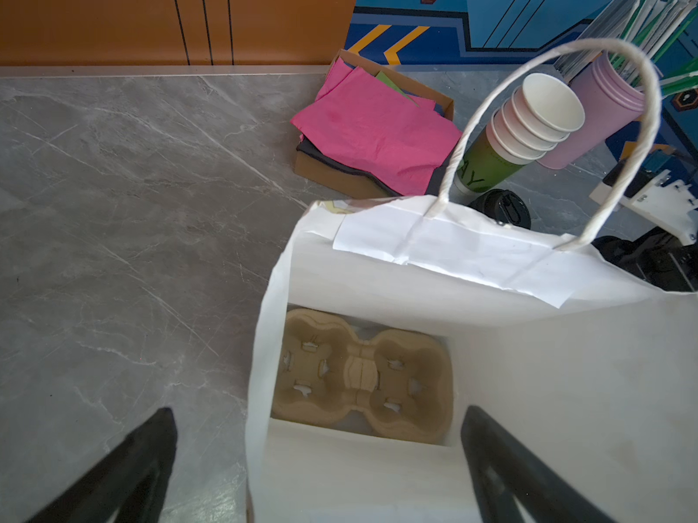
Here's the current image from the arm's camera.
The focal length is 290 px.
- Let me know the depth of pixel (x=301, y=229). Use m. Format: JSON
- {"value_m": 0.140}
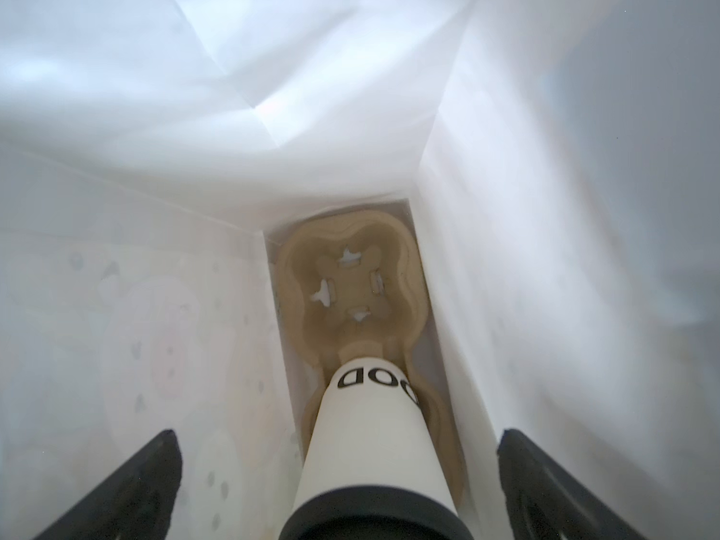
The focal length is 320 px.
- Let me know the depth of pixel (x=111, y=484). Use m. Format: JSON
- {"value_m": 0.069}
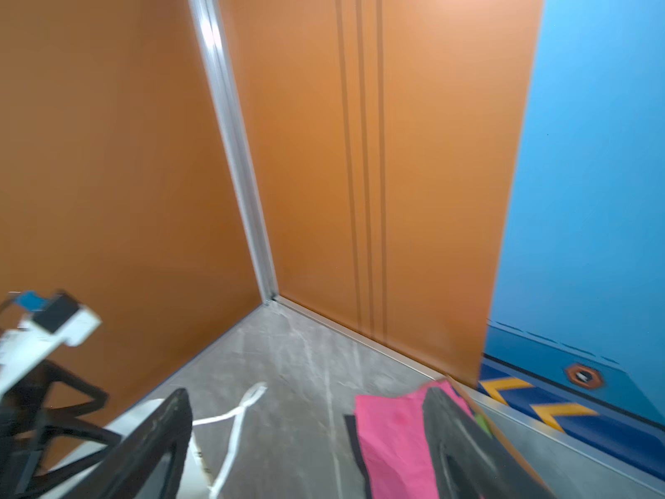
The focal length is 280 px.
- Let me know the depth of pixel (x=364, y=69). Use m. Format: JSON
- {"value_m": 0.471}
